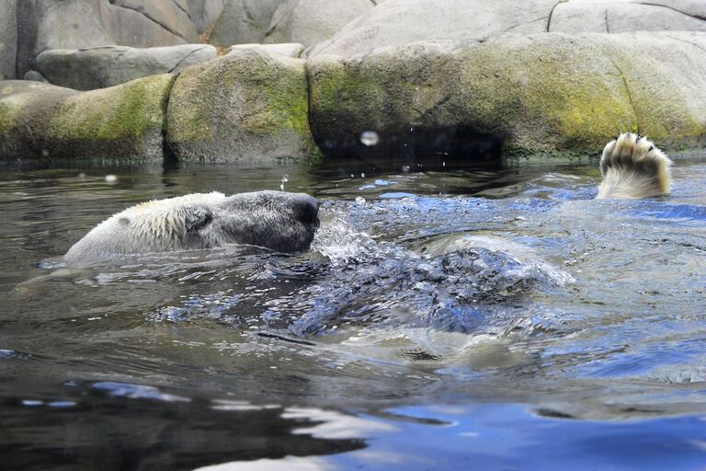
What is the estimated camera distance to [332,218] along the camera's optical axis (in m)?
4.59

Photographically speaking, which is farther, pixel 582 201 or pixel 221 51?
pixel 221 51

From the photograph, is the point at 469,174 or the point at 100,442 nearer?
the point at 100,442

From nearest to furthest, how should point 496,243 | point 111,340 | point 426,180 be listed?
point 111,340 → point 496,243 → point 426,180

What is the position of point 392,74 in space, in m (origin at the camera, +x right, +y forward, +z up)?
(0.47, 8.71, 1.88)

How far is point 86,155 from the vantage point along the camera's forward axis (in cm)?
938

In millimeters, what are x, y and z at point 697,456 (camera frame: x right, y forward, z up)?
(497, 1077, -319)

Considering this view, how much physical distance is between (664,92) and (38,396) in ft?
27.1

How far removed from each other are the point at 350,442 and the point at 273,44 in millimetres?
14216

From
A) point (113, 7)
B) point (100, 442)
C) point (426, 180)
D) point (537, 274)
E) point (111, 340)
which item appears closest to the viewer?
point (100, 442)

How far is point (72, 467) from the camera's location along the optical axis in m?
1.05

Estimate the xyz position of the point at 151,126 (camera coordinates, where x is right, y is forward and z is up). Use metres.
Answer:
(-2.48, 9.17, 1.34)

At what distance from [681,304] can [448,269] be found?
2.79ft

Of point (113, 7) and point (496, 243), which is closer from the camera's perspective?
point (496, 243)

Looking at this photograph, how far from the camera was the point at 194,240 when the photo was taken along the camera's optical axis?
11.6ft

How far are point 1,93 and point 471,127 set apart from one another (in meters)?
6.43

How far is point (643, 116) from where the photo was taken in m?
8.24

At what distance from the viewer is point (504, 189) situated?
585cm

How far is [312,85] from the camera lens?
29.7ft

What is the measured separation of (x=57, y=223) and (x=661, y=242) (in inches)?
143

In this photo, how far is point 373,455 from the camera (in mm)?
1099

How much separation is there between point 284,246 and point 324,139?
577 centimetres

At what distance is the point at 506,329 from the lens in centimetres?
207
